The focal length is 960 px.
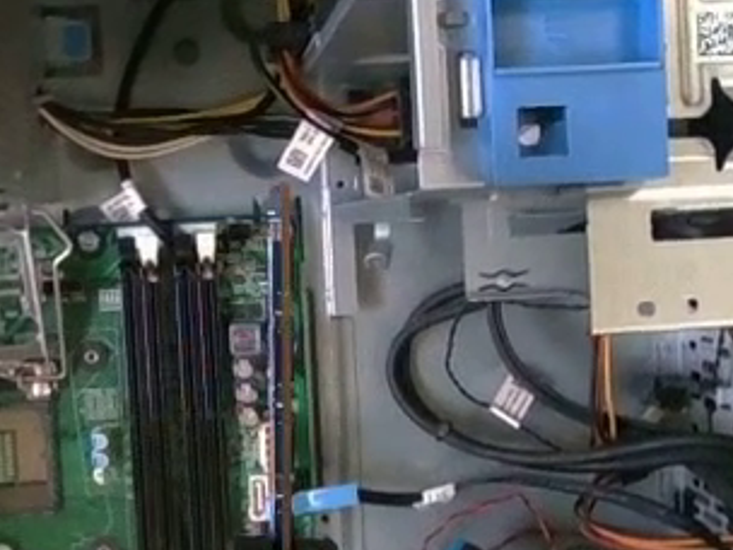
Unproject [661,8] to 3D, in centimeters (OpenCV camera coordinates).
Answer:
(6.3, -5.8, 21.7)

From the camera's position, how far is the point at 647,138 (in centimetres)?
21.7

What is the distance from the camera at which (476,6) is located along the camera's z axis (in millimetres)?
215

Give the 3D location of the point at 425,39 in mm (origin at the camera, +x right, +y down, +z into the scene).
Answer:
(12, -51, 211)

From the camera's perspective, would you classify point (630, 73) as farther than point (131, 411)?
No

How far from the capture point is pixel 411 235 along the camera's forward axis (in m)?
0.38

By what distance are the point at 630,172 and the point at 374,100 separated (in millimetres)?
141

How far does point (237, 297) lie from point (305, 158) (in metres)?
0.06

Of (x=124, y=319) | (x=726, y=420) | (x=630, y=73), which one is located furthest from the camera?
(x=726, y=420)

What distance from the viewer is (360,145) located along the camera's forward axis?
1.097 feet

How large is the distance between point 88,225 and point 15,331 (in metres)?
0.05

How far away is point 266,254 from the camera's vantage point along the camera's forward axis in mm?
357

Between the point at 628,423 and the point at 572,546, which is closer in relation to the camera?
the point at 628,423

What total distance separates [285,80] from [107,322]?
0.370 feet

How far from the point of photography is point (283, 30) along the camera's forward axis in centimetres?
29.3

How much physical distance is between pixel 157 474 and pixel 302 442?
5.6 cm

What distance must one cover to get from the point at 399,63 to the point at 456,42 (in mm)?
95

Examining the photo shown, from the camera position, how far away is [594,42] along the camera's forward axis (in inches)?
8.69

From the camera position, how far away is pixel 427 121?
212 millimetres

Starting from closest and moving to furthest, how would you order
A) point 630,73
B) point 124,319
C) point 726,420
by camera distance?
point 630,73
point 124,319
point 726,420

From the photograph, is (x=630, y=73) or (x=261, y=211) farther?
(x=261, y=211)

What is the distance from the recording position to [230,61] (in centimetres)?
36.1

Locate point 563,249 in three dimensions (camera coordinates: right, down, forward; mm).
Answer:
(64, -9, 332)
